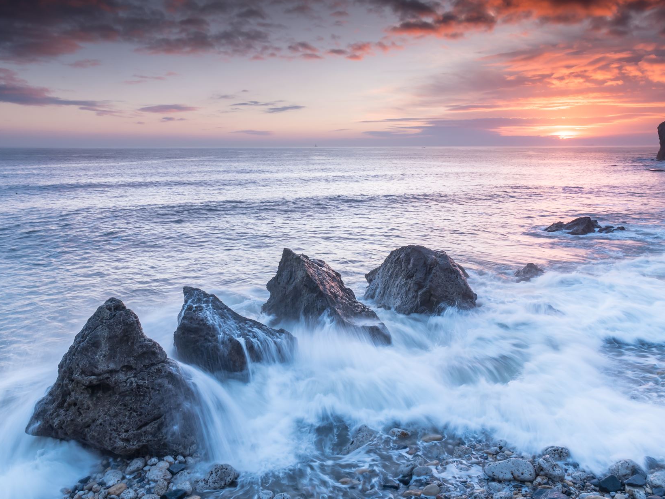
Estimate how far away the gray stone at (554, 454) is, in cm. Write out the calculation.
Endpoints: (542, 453), (569, 453)
Physical size ≈ 35.3 cm
Size in the image = 569 − 542 = 27 px
Focal length ≈ 420 px
Depth = focal length × physical size ÷ size in the image = 420 × 35.3 ÷ 27 = 549.1 cm
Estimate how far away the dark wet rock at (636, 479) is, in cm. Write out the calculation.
Endpoints: (624, 480), (646, 480)
Physical size ≈ 25.9 cm
Size in the image = 646 − 624 = 22 px
Depth = focal length × physical size ÷ size in the image = 420 × 25.9 ÷ 22 = 494.5 cm
